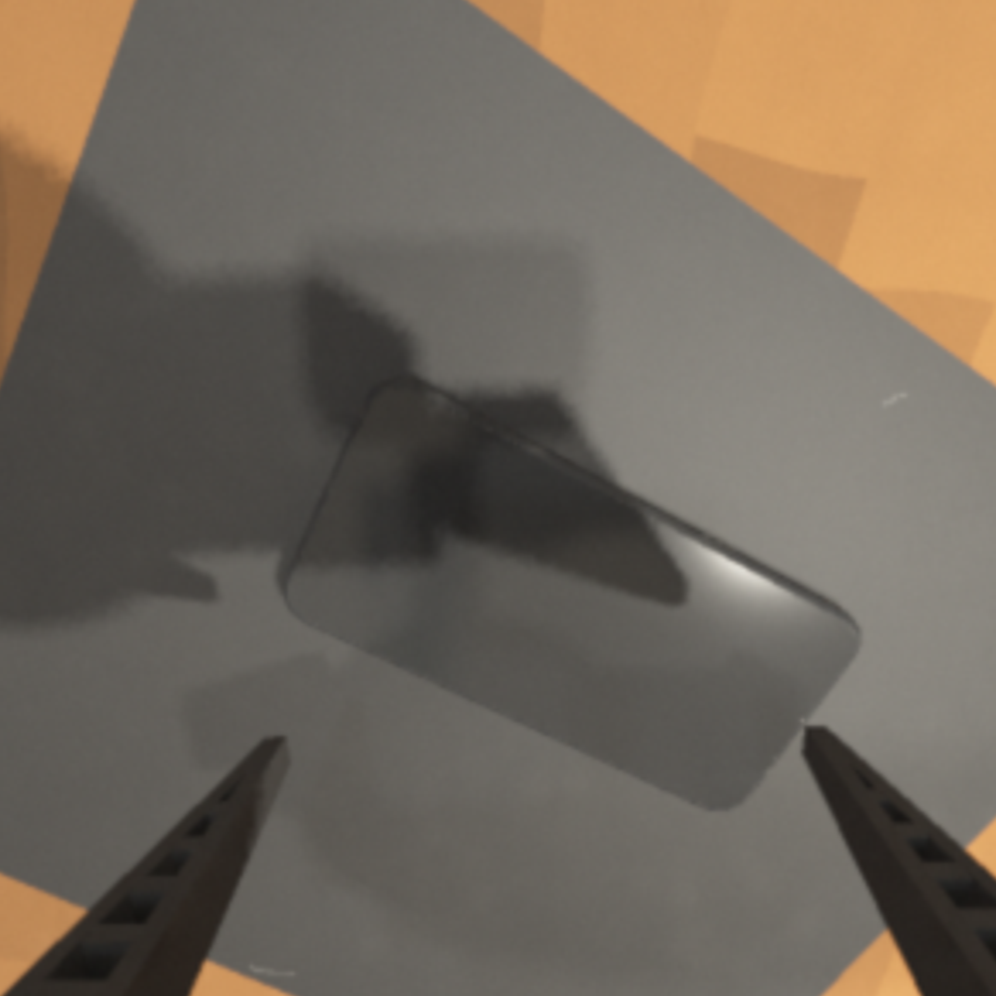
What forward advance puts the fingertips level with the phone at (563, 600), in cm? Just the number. 5.2
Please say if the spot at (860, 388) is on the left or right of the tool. right
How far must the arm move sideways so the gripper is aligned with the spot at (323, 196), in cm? left by 4.9
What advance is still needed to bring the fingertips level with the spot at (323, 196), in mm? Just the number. 61
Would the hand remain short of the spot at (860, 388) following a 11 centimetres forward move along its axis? No.
